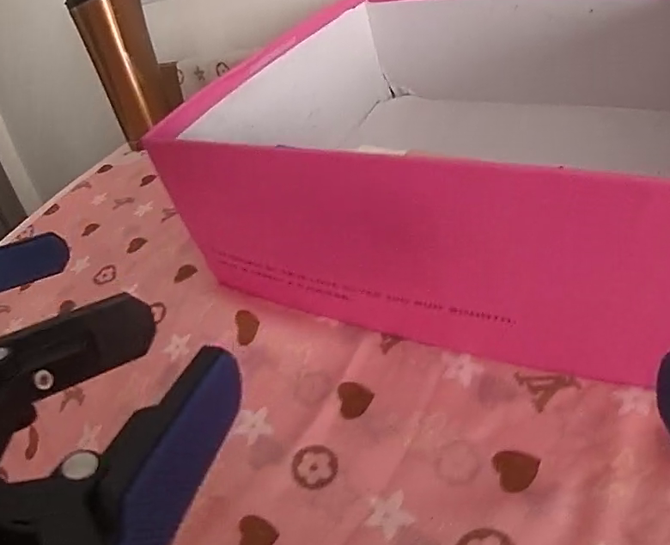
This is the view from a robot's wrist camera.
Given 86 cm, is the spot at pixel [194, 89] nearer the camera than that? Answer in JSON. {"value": true}
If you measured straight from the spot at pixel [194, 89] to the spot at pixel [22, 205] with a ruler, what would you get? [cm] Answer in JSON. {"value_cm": 107.9}
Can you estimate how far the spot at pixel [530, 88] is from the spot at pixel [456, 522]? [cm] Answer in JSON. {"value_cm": 32.4}
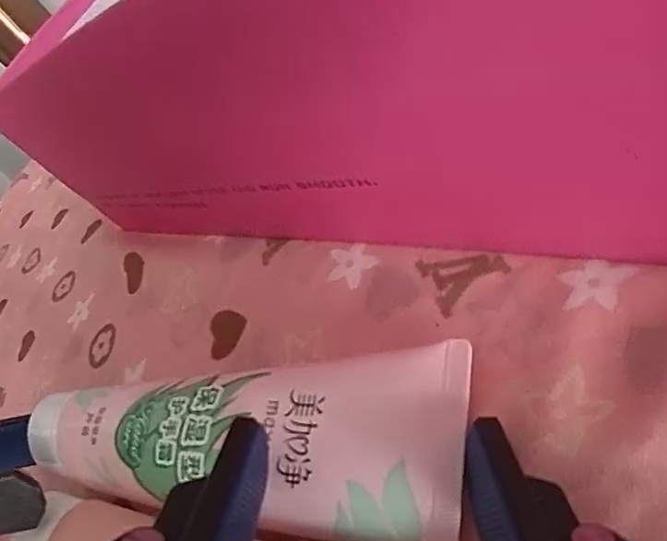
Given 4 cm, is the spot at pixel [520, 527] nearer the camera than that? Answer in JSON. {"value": false}
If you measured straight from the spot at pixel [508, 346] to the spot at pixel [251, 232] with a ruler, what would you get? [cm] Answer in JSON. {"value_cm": 11.7}
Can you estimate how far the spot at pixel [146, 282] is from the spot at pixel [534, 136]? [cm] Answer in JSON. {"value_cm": 19.0}
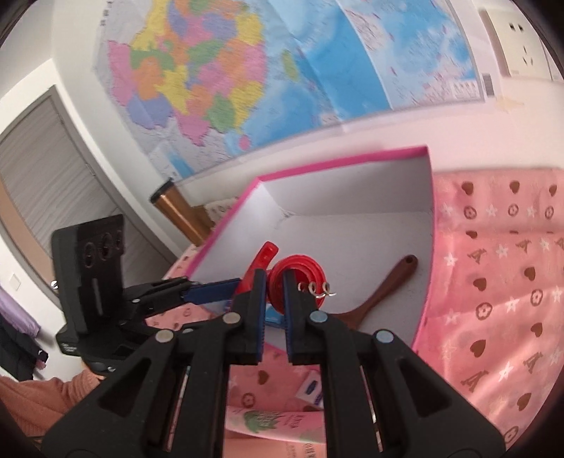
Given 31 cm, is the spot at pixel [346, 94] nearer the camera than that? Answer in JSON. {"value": true}
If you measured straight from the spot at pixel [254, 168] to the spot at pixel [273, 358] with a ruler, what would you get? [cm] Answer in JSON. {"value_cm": 35.6}
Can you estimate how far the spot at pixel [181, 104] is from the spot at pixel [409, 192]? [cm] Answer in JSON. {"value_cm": 47.8}
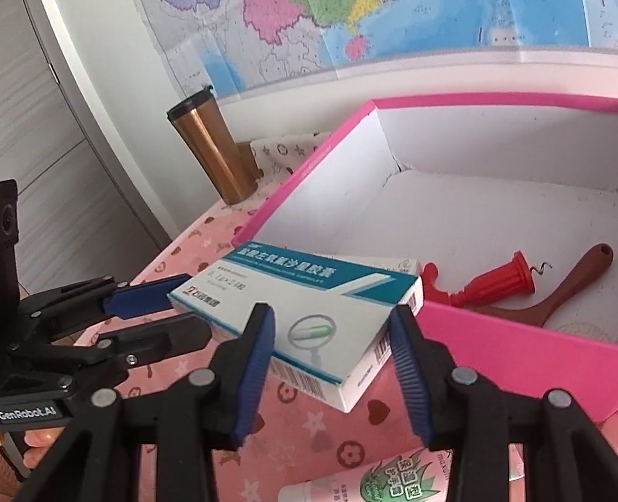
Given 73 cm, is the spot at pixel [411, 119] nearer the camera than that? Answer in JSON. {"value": true}
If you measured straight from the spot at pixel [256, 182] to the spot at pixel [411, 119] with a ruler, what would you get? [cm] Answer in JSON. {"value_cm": 31.4}
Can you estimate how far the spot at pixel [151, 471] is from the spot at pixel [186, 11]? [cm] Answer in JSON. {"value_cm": 70.0}
